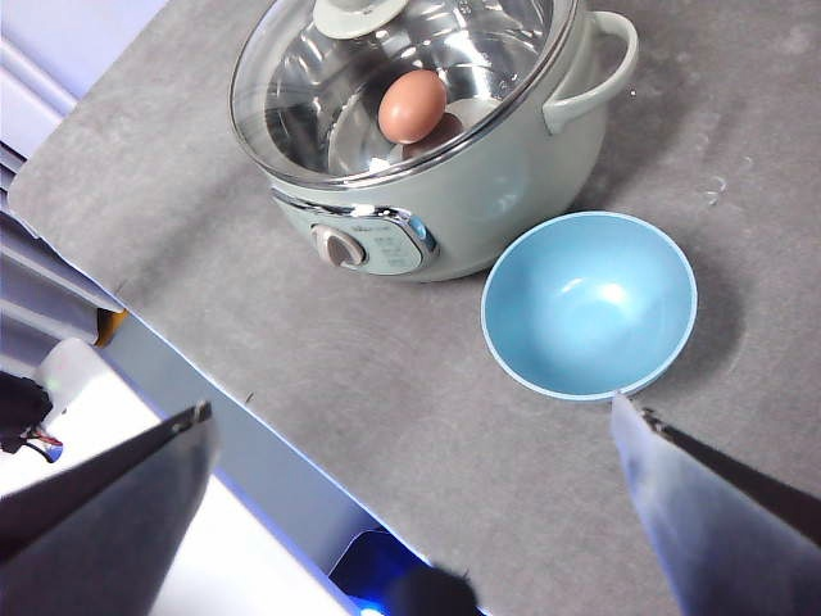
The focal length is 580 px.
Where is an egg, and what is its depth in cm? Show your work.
Pixel: (413, 105)
Endpoints: (383, 136), (440, 80)
Span in pixels = sqrt((440 - 383)**2 + (136 - 80)**2) = 80 px
Actual span ~ 5.8 cm
Distance = focal length * actual span / span in pixels = 580 * 5.8 / 80 = 42.0 cm
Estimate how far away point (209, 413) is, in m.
0.126
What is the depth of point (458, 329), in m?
0.423
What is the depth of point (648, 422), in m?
0.119
